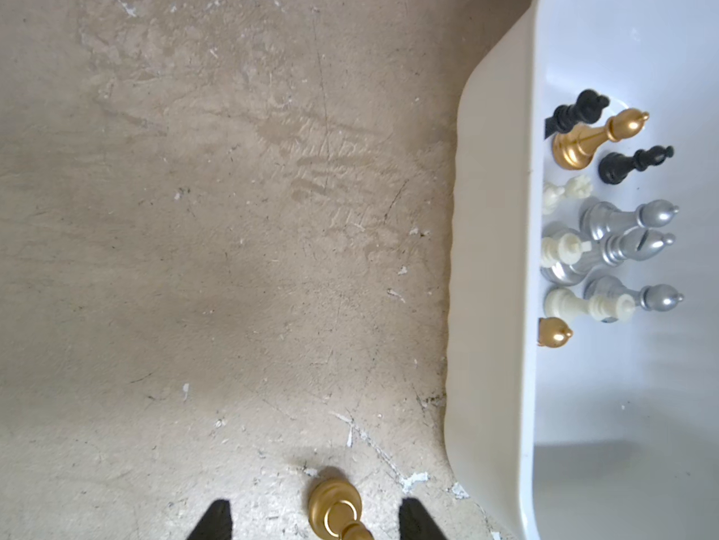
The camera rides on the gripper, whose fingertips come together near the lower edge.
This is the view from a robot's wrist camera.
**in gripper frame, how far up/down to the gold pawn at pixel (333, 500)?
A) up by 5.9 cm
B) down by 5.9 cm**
B

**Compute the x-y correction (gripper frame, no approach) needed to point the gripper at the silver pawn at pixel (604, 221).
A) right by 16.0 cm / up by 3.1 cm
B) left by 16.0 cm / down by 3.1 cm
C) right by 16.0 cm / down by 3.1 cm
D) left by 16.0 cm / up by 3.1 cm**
A

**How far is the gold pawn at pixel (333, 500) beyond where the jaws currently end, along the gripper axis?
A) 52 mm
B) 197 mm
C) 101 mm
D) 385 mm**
A

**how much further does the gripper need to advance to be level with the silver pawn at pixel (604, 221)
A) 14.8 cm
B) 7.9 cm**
A

